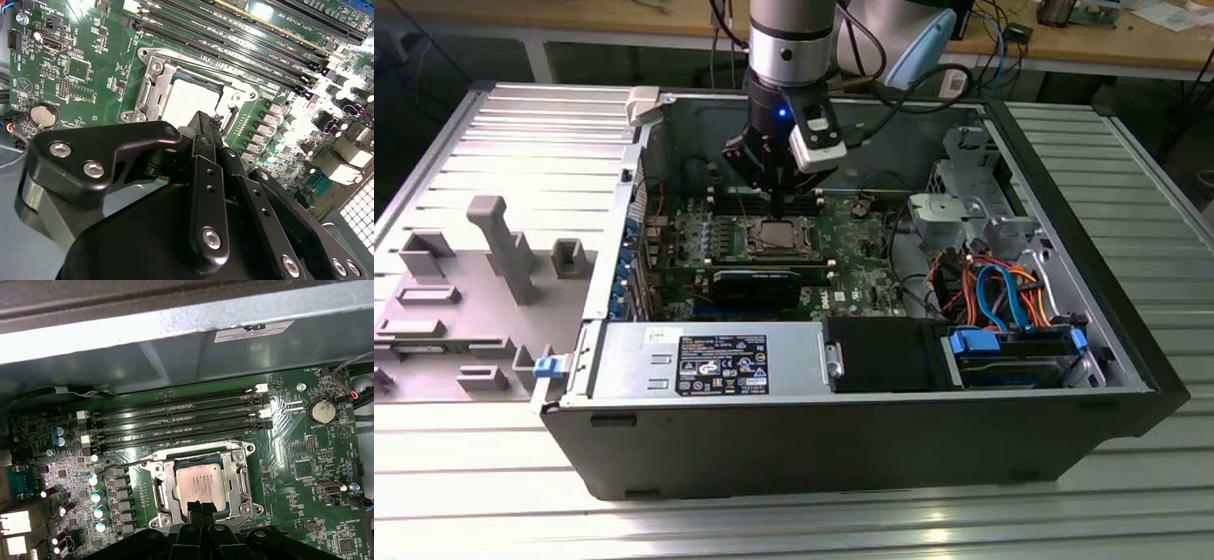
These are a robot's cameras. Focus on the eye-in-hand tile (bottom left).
[request] Depth of point <105, 322> from the viewer? No need to be exact.
[reply] Around 0.05 m.
[request] What's the camera depth reading for the cpu cover at pixel <240, 481>? No need to be exact.
[reply] Around 0.20 m.
[request] Estimate the distance between the camera and the round coin battery at pixel <321, 410>. No need to be exact.
[reply] Around 0.20 m.
[request] What's the depth of point <229, 358> in this frame? No need to be exact.
[reply] Around 0.13 m.
[request] From this vantage point, how far off is point <345, 489>? No need to be exact.
[reply] Around 0.19 m.
[request] What depth does the camera see point <112, 449> at? No need to be exact.
[reply] Around 0.20 m.
[request] Which object has the greater depth, point <167, 289> or point <144, 452>?
[reply] Point <144, 452>.
[request] Estimate depth: point <65, 509>. No need to be exact.
[reply] Around 0.19 m.
